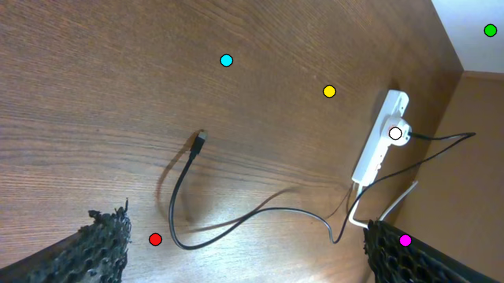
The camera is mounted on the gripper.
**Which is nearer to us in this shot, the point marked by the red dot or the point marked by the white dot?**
the point marked by the red dot

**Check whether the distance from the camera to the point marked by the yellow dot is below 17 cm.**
no

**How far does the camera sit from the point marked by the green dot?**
54.3 cm

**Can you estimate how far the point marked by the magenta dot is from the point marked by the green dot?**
70.9 cm

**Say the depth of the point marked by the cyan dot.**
27.8 cm

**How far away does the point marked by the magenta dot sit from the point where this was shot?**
7.9 cm

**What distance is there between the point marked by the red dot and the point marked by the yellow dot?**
32.4 cm

